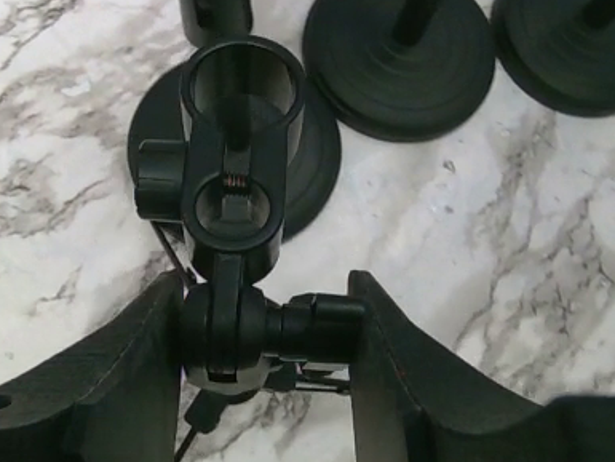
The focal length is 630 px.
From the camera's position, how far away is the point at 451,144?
1.168 feet

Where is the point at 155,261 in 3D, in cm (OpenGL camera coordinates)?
(-7.8, -1.5, -32.1)

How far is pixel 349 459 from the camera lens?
1.013 feet

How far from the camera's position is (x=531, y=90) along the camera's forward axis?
36.6cm

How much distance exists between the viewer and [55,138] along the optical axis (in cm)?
33.0

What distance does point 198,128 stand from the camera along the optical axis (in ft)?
0.433

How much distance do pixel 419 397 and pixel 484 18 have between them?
33.3cm

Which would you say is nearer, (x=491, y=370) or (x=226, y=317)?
(x=226, y=317)

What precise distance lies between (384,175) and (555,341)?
0.127 m

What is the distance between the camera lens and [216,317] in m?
0.117

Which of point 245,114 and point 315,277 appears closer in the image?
point 245,114

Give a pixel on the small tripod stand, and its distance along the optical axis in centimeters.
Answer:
(237,162), 13.1 centimeters

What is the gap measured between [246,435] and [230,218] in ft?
0.668

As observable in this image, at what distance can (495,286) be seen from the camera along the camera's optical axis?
1.111 ft

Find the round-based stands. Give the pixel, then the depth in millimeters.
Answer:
(398, 40), 343 millimeters

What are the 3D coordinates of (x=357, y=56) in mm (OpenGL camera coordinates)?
(27, 96, -342)

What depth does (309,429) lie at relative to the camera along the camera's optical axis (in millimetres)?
310

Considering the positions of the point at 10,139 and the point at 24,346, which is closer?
the point at 24,346
